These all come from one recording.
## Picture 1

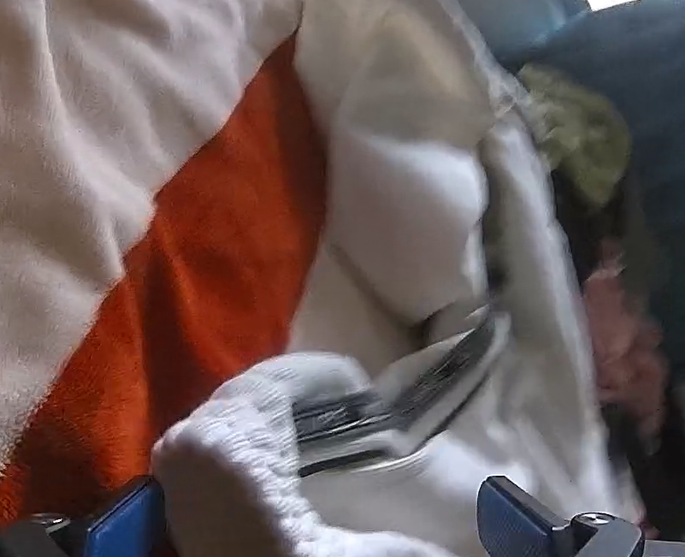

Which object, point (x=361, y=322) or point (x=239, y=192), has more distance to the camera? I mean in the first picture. Point (x=361, y=322) is deeper.
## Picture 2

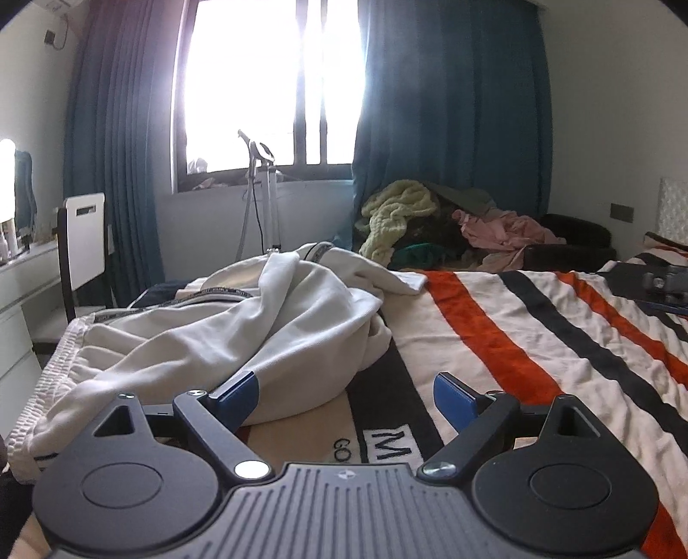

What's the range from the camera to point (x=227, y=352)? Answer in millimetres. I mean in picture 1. Looks like 221 mm.
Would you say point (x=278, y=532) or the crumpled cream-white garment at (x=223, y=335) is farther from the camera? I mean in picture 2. That's the crumpled cream-white garment at (x=223, y=335).
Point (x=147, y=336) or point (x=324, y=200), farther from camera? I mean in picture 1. The more distant is point (x=324, y=200).
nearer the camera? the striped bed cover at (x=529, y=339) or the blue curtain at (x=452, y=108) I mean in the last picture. The striped bed cover is nearer the lens.
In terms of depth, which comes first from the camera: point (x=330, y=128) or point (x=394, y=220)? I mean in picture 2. That's point (x=394, y=220).
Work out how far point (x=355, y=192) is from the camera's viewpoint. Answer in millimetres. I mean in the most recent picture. The depth is 1671 mm.
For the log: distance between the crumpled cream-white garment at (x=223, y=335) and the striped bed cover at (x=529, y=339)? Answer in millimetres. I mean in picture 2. Around 482 mm, point to point.
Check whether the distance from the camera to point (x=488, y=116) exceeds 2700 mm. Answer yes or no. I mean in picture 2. No.
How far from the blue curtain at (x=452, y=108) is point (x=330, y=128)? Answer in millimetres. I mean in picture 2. Just about 753 mm.
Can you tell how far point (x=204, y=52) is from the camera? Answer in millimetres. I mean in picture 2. Point (x=204, y=52) sits about 1467 mm away.
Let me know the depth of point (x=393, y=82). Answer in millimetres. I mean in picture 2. About 1508 mm from the camera.
